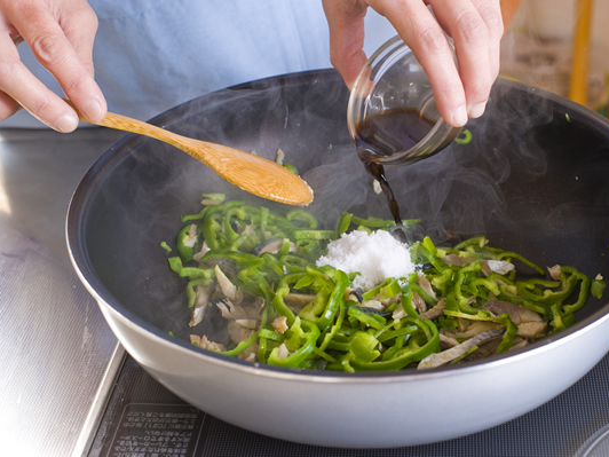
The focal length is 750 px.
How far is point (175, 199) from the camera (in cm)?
39.6
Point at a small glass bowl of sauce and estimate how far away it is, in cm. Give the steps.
Location: (395, 109)
Opposite edges: (381, 46), (408, 164)
Size in the image = √((408 - 381)² + (164 - 46)²) = 121 px
Actual size ≈ 5.8 cm
Depth = focal length · actual size / size in the image = 750 · 5.8 / 121 = 36.0 cm
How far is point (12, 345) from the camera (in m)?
0.35
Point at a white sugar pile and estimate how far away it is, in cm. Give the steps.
Location: (369, 257)
Opposite edges: (321, 257), (414, 266)
Size in the image = √((414 - 321)² + (266 - 257)²) = 93 px
Actual size ≈ 4.6 cm
Depth = focal length · actual size / size in the image = 750 · 4.6 / 93 = 37.1 cm
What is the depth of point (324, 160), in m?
0.43
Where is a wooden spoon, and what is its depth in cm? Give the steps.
Location: (223, 162)
Opposite edges: (65, 100), (310, 196)
Size in the image = √((310 - 65)² + (196 - 100)²) = 263 px
Actual size ≈ 12.7 cm
Depth = focal length · actual size / size in the image = 750 · 12.7 / 263 = 36.2 cm
